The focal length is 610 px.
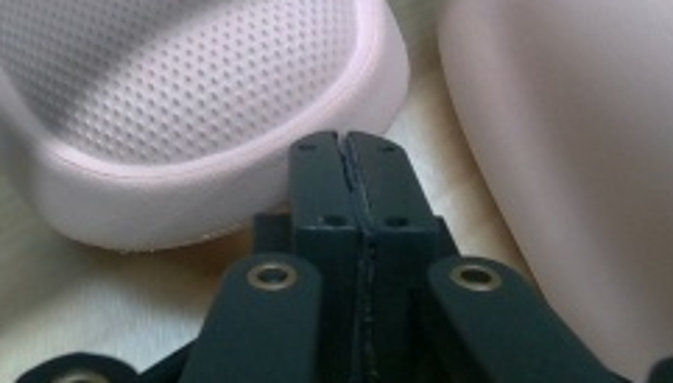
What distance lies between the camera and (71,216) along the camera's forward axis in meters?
0.105

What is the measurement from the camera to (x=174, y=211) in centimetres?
10.5

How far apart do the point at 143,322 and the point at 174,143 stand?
46mm

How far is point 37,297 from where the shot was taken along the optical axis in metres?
0.129

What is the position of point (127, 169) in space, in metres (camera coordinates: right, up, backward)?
(-0.036, 0.004, -0.101)

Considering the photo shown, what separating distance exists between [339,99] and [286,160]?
0.014m

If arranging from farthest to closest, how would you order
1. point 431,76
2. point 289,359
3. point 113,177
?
1. point 431,76
2. point 113,177
3. point 289,359

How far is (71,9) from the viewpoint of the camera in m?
0.114

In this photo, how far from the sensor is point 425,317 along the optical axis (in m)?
0.076

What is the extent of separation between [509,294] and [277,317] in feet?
0.091

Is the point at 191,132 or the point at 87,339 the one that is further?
the point at 87,339

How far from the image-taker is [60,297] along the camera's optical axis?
129 mm

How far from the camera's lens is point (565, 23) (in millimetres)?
114

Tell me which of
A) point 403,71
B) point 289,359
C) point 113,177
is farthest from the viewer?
point 403,71

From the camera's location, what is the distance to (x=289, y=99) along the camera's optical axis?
3.93 inches

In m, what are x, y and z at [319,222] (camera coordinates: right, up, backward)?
(-0.002, -0.004, -0.082)

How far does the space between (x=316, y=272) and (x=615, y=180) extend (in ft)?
0.198

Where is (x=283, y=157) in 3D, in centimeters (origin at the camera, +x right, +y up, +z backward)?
(-0.9, 0.5, -9.7)

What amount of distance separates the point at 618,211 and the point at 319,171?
0.175 feet

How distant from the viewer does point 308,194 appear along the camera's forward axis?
88 mm

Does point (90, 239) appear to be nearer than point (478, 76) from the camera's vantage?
Yes

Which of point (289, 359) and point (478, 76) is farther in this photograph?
point (478, 76)

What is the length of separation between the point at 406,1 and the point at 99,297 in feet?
0.365
